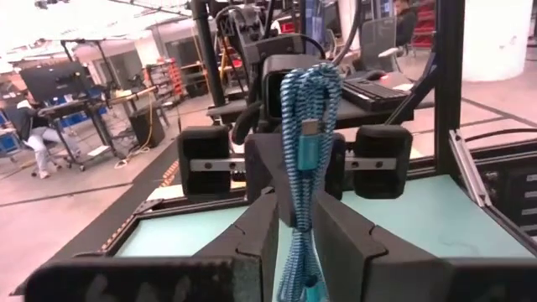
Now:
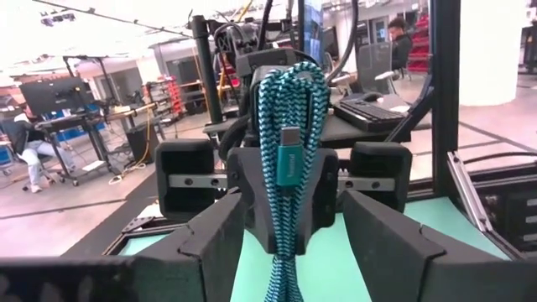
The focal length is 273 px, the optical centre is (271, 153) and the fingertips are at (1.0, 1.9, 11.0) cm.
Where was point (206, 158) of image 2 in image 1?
[223, 143]
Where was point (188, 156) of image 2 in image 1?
[207, 142]
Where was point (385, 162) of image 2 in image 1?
[388, 143]
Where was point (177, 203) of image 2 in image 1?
[197, 186]
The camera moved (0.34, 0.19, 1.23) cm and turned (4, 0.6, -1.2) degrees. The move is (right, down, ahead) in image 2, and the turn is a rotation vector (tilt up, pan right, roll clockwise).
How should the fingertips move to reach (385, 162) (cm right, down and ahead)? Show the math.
Same point in image 1: (388, 143)
Lens distortion: small
Corrected for the turn = (388, 143) rotated by (-4, -0.6, 1.2) degrees = (385, 164)
Parallax in y = 164 - 162 = 2 px, too small to triangulate
Estimated depth ≈ 19.0 cm
Right of the camera = (x - centre x) × depth / focal length = (385 - 271) × 19.0 / 273 = 7.9 cm
Down from the camera = (y - centre y) × depth / focal length = (162 - 153) × 19.0 / 273 = 0.6 cm
From the fingertips = (right, down, depth) - fingertips = (7.9, 0.6, 19.0) - (1.0, 1.9, 11.0) = (6.9, -1.3, 8.0) cm
Would closing now pinch that exact spot? no
